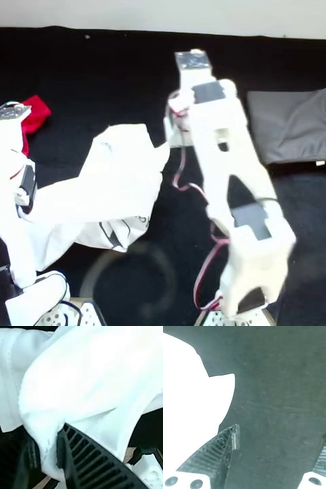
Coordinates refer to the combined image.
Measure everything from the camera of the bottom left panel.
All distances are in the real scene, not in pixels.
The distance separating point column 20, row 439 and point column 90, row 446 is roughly 2.9 cm.
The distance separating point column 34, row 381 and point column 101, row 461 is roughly 5.2 cm.
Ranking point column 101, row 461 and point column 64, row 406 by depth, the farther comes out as point column 64, row 406.
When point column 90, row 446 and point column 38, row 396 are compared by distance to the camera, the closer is point column 90, row 446.
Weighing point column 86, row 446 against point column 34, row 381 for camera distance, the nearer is point column 86, row 446.
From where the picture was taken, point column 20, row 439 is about 12.1 cm away.
